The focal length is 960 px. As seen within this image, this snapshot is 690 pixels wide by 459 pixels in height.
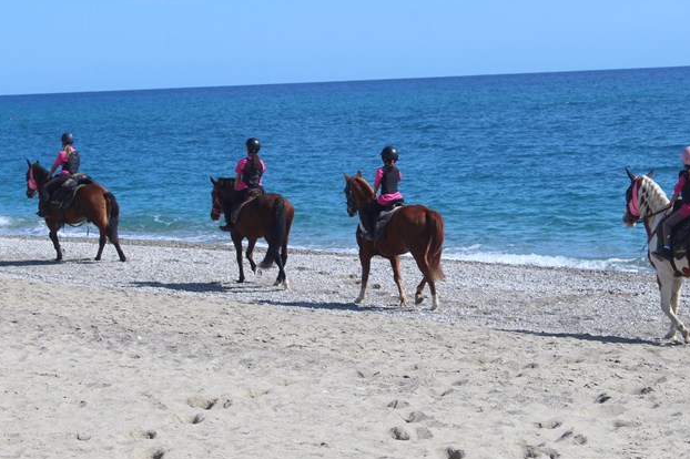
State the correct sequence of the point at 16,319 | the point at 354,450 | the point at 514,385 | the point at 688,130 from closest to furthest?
1. the point at 354,450
2. the point at 514,385
3. the point at 16,319
4. the point at 688,130

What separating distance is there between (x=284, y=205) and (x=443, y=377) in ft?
23.0

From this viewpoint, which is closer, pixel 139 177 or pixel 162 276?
pixel 162 276

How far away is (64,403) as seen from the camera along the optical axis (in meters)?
9.33

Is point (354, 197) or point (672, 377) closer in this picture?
point (672, 377)

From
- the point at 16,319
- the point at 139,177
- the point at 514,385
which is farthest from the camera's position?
the point at 139,177

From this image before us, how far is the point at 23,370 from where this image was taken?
1052 centimetres

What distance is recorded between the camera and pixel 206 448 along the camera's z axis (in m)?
7.97

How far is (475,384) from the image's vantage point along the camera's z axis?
9.79 meters

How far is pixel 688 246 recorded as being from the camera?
37.6ft

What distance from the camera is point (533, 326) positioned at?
13.5m

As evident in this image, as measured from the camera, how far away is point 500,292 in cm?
1644

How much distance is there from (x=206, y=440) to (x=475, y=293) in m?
8.86

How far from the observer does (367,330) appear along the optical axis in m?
12.5

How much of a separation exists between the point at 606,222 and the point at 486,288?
10557 mm

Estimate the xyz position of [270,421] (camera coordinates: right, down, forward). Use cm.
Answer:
(-68, 174, 867)

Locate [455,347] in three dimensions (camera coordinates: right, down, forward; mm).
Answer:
(1322, 1415, 11471)

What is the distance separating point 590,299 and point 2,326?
29.5 feet

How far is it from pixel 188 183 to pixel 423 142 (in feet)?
65.9

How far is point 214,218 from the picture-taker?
58.3 ft

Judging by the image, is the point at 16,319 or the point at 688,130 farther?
the point at 688,130

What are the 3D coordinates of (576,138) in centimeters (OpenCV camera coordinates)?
(1309, -518, 5413)

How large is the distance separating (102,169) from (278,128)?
2932 cm
